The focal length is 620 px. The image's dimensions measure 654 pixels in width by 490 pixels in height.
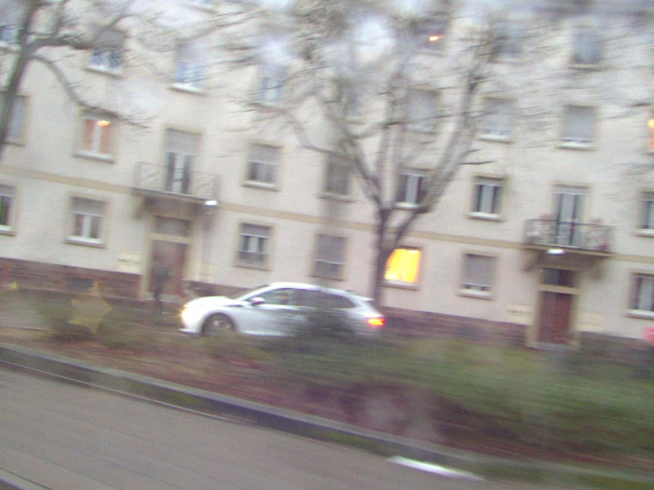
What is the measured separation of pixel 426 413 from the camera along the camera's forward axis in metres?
5.56

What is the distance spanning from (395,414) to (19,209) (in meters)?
19.8

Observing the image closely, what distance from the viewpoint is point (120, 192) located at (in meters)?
23.0

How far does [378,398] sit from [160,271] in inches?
578

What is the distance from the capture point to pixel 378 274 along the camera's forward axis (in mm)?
21274

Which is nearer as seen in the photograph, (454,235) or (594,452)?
(594,452)

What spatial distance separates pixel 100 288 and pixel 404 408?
19056mm

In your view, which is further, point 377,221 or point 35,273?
point 377,221

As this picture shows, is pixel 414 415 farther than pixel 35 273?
No

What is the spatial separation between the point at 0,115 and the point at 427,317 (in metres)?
16.3

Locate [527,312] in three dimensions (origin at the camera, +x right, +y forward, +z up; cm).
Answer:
(788, 2434, -259)

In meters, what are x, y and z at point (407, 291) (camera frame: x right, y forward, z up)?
(3.24, 24.70, -1.79)

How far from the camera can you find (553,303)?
24.5m

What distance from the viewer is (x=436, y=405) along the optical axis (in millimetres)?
5671

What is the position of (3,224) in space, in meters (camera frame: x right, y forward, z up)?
(-11.39, 21.77, 0.67)

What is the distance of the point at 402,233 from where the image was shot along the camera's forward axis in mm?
20772

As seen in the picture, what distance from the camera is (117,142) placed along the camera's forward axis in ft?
75.5

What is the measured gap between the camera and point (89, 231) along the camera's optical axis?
74.7 feet

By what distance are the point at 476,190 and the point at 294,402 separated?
787 inches

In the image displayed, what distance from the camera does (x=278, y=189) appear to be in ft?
80.1

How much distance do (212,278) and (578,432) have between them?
19.5 m

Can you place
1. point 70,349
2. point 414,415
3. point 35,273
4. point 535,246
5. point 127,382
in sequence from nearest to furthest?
1. point 414,415
2. point 127,382
3. point 70,349
4. point 35,273
5. point 535,246

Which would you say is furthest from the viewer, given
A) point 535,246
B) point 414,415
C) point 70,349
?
point 535,246
